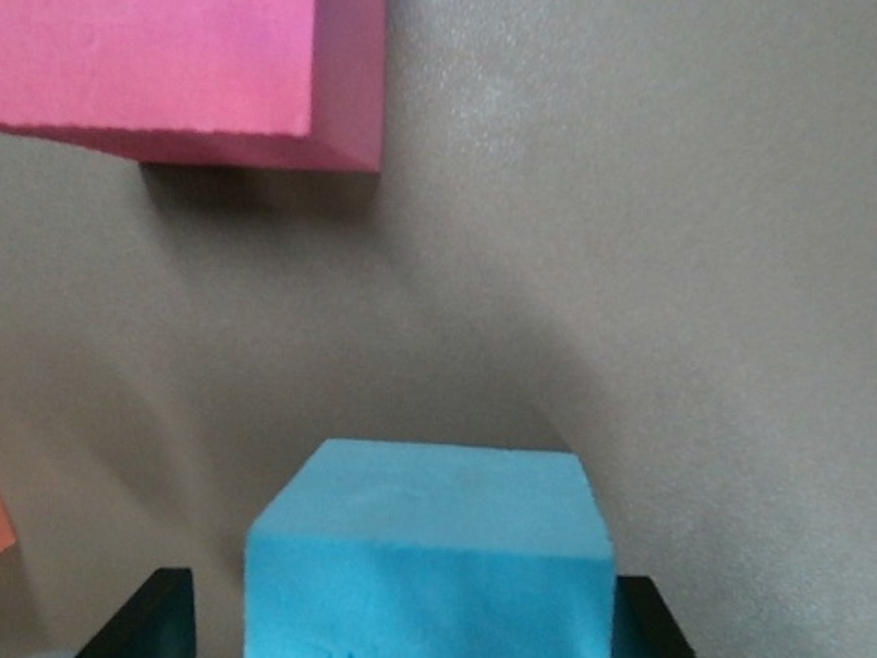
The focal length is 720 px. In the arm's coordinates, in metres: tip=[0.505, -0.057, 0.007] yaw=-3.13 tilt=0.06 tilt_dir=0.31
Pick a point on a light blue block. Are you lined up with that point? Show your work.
Light blue block: pixel (428, 611)
Where the gripper would land: (405, 611)
Offset right in the picture ≈ 0.010 m
Offset up in the picture ≈ 0.023 m
Picture right, in the arm's axes = (cos(yaw), sin(yaw)) = (cos(-3.13), sin(-3.13)) = (-1.000, -0.012)
Picture up, in the arm's axes = (-sin(yaw), cos(yaw)) = (0.012, -1.000)
Move = offset right × picture right + offset up × picture up = 0.010 × (-1.000, -0.012) + 0.023 × (0.012, -1.000) = (-0.010, -0.023) m
Target = tip + move = (0.505, -0.057) + (-0.010, -0.023) = (0.495, -0.080) m
Length of the move = √((-0.010)² + (-0.023)²) = 0.025 m
Lined up (within 0.02 m)? 0.025 ≥ 0.02, so no
